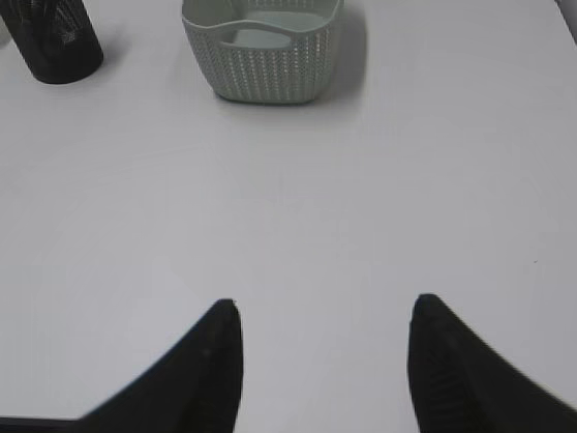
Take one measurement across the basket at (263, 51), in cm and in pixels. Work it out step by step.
Physical size ≈ 13.8 cm
Edges: (193, 51), (337, 51)
Size in the image = 337 - 193 = 144 px
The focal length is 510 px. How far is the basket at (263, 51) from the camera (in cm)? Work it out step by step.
Distance from the camera = focal length × physical size / size in the image = 510 × 13.8 / 144 = 48.9 cm
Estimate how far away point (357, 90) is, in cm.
53.3
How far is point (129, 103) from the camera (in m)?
0.52
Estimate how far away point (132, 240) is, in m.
0.42
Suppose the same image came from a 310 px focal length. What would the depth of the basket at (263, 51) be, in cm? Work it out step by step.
Distance from the camera = focal length × physical size / size in the image = 310 × 13.8 / 144 = 29.7 cm
